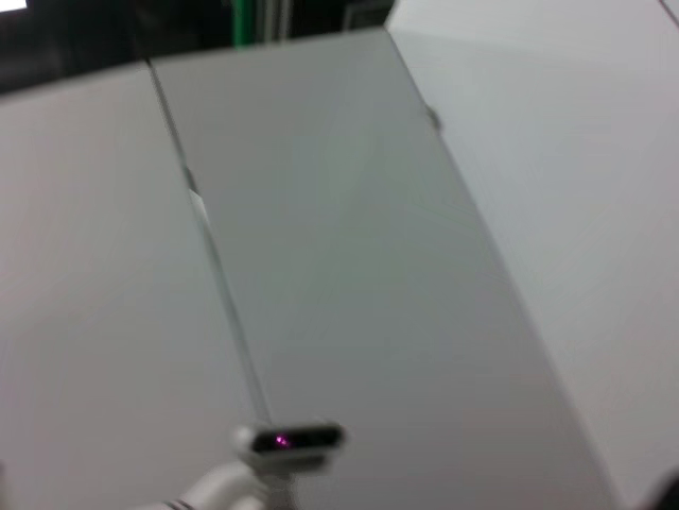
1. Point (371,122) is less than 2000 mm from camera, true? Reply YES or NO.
YES
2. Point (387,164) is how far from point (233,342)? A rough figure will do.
353 mm
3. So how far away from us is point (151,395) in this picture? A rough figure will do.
762 mm
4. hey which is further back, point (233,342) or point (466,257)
point (466,257)
